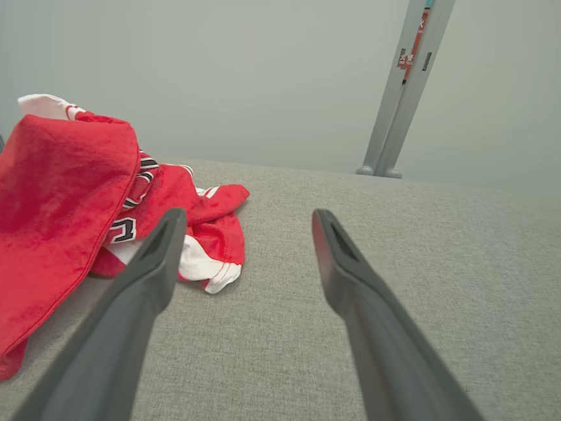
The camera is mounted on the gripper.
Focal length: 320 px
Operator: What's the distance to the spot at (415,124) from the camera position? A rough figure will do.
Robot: 72 cm
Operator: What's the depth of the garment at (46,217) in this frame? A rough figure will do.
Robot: 22 cm
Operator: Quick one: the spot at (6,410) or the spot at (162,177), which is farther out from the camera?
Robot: the spot at (162,177)
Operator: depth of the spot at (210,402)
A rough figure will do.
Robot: 20 cm
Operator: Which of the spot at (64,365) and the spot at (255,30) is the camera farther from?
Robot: the spot at (255,30)
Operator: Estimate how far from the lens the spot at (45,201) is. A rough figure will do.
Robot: 21 cm
